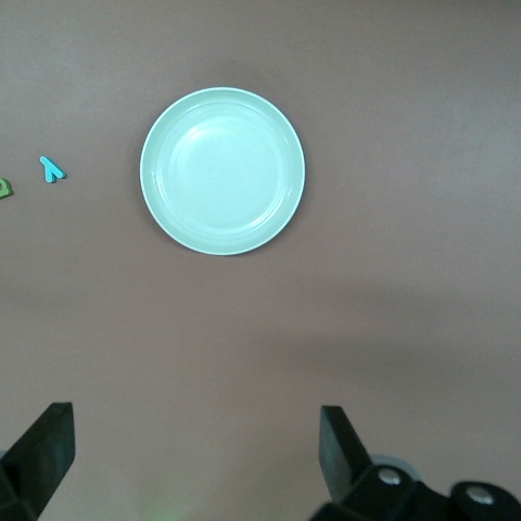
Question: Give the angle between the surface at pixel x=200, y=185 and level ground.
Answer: 2 deg

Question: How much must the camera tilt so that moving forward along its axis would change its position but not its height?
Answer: 77 deg

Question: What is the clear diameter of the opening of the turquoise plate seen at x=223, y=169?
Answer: 18.8 cm

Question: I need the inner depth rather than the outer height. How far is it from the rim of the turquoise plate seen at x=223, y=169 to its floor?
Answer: 1.6 cm

